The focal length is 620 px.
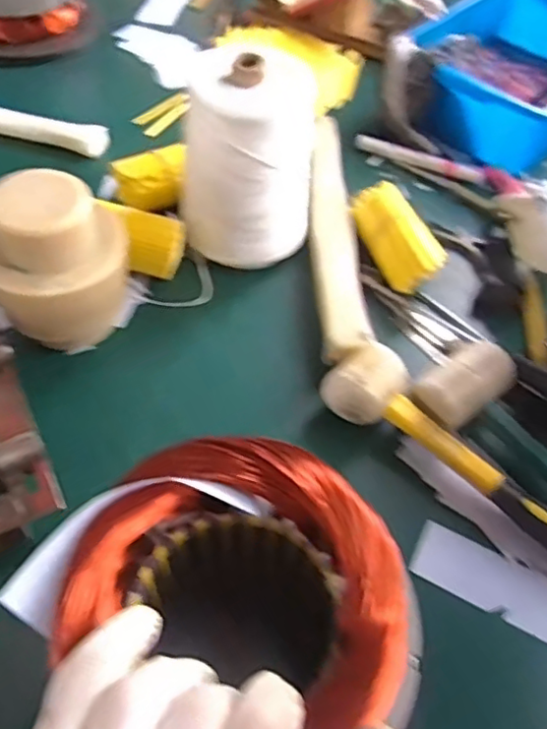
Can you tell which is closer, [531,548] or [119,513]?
[119,513]

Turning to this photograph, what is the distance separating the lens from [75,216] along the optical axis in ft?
1.480

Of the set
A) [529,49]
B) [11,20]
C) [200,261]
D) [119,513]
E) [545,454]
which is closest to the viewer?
[119,513]

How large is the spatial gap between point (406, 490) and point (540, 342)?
201 millimetres

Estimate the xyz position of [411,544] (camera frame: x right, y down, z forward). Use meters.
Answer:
(0.102, 0.133, 0.455)

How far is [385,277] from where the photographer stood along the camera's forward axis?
59.7 cm

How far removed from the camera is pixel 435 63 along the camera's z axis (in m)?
0.703

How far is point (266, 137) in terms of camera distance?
0.514 metres

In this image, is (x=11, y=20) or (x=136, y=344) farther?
(x=11, y=20)

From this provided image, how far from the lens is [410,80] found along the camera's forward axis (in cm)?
71.5

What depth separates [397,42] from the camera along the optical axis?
2.378ft

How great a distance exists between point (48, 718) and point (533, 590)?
352mm

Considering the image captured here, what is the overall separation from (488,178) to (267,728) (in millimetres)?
655

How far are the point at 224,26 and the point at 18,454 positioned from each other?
2.317ft

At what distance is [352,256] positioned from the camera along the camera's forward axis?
0.597 metres

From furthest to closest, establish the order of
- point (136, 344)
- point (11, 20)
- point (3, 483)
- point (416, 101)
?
point (11, 20), point (416, 101), point (136, 344), point (3, 483)

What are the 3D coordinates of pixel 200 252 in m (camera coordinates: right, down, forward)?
(-0.070, -0.106, 0.601)

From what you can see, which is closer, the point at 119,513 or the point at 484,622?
the point at 119,513

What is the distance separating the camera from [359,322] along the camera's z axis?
542 millimetres

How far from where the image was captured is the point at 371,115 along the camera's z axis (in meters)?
0.733

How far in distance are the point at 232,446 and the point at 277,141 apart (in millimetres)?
336

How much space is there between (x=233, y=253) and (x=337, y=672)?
0.409 meters

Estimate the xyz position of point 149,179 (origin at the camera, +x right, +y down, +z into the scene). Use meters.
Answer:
(-0.123, -0.182, 0.624)
